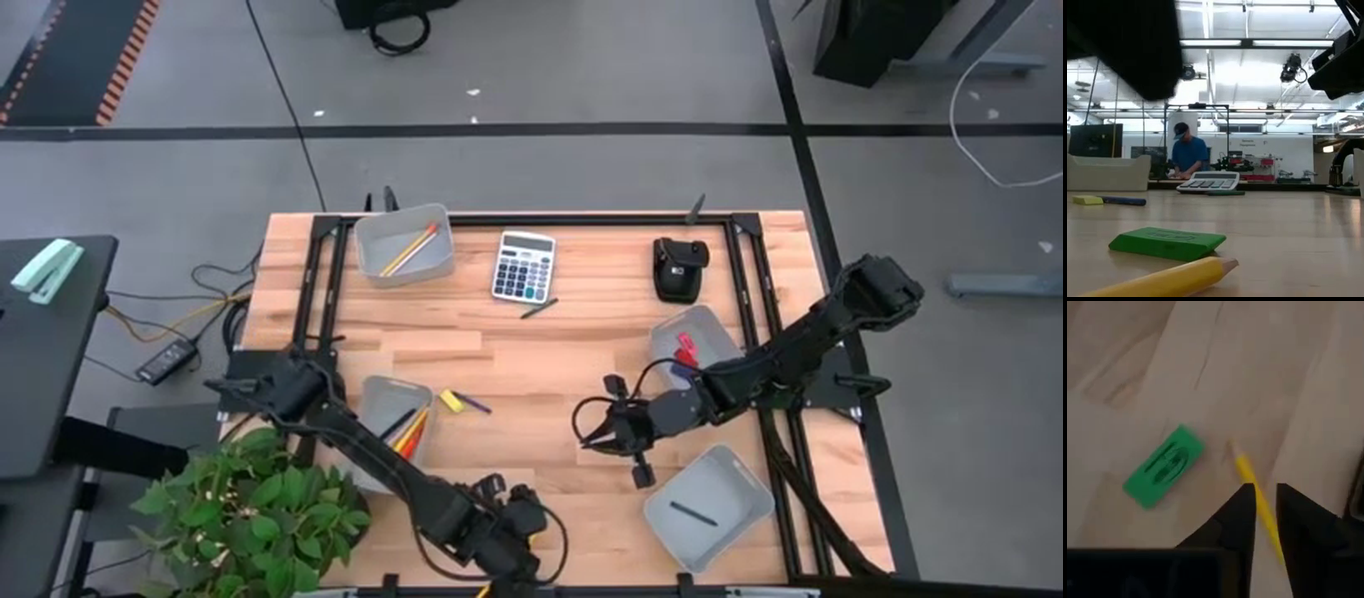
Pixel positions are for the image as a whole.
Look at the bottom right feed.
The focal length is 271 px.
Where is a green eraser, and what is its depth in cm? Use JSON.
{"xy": [1165, 464], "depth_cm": 15.5}
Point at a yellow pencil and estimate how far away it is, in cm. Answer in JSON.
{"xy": [1264, 514], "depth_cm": 17.3}
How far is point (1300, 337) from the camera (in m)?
0.179
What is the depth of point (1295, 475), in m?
0.178
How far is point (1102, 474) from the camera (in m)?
0.153
